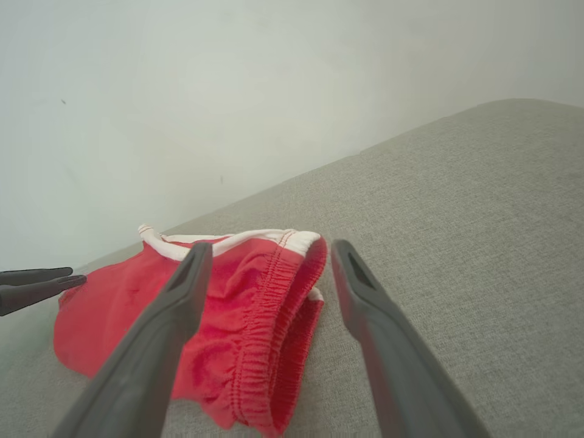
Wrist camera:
How do the point at (164, 45) and the point at (271, 334) compare, which is closer to the camera?
A: the point at (271, 334)
B: the point at (164, 45)

A

Judging from the image, how far is the point at (218, 396) from the point at (245, 417) (metres)?

0.018 m

From the camera, how far is the point at (570, 44)?
A: 0.254 m
B: 1.104 m
C: 0.122 m
D: 0.529 m

D

Find the distance between the point at (271, 334) and the point at (53, 362).
A: 0.509 m
B: 0.137 m
C: 0.264 m

C

